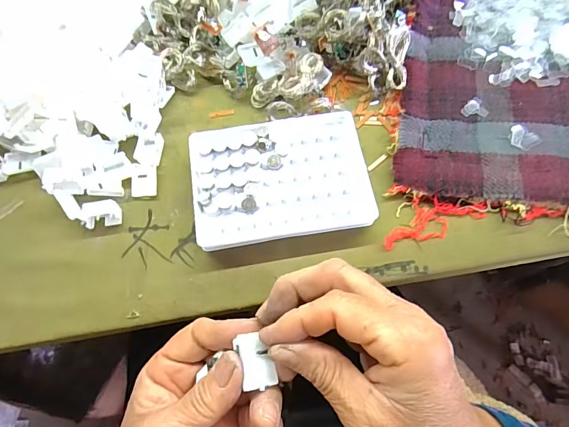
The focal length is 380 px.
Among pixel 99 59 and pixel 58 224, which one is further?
pixel 99 59

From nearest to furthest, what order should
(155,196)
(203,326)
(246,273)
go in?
(203,326)
(246,273)
(155,196)

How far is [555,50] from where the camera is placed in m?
0.33

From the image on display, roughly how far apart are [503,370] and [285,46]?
0.97 meters

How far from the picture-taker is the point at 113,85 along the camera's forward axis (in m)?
0.33

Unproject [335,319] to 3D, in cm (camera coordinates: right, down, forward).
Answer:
(2.3, 4.9, 17.6)

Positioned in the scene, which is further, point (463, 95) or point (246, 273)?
point (463, 95)

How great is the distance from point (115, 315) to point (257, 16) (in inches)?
10.66

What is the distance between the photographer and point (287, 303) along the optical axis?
0.654 ft

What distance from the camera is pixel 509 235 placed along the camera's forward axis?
0.933ft

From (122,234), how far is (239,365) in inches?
6.21

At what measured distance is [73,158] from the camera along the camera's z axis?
0.30m

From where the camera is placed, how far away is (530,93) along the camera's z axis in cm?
32.0

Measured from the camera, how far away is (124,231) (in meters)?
0.30

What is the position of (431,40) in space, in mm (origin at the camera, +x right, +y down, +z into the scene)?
(131, -154, 342)

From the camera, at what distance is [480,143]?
0.994 ft

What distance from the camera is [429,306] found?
990 mm

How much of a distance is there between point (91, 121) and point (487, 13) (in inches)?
14.00

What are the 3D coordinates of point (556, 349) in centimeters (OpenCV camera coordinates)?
(68.8, 34.4, 97.4)

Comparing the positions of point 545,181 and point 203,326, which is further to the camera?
point 545,181

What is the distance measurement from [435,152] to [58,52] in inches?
12.60

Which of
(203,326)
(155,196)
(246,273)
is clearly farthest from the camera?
(155,196)

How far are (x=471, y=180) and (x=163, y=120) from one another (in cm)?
25.4
